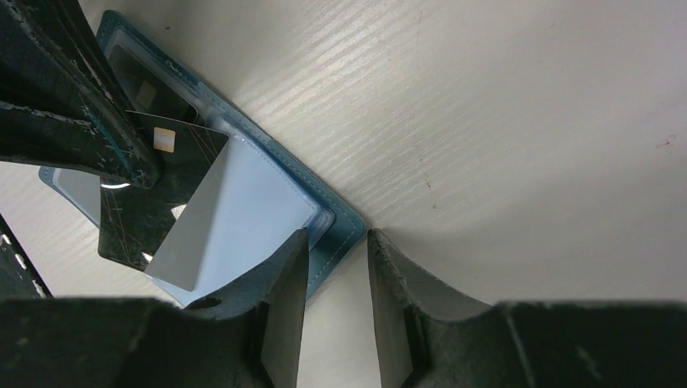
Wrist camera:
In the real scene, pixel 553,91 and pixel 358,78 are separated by 0.07 m, point to point.
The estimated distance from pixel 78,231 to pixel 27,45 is 0.13 m.
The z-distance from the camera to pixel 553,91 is 0.12 m.
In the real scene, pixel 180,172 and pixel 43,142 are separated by 0.05 m, point to point.
